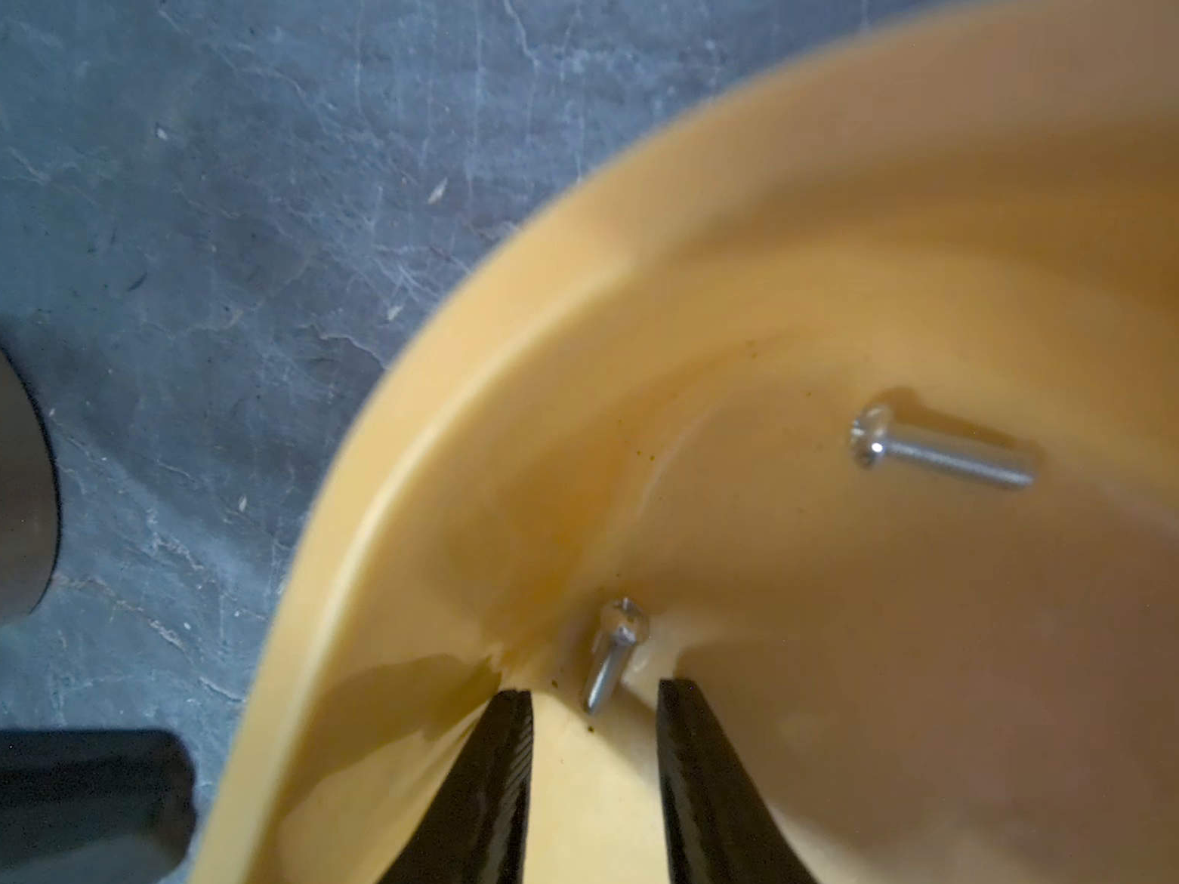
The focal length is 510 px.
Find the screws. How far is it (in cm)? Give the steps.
Pixel: (611, 651)
Opposite edges: (586, 686), (636, 604)
Apparent size = sqrt((636 - 586)^2 + (686 - 604)^2) = 96 px
Real size: about 1.9 cm
Depth = focal length * real size / apparent size = 510 * 1.9 / 96 = 10.1 cm
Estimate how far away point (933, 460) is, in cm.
7.8
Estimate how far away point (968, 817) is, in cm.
8.5
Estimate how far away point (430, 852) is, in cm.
6.1
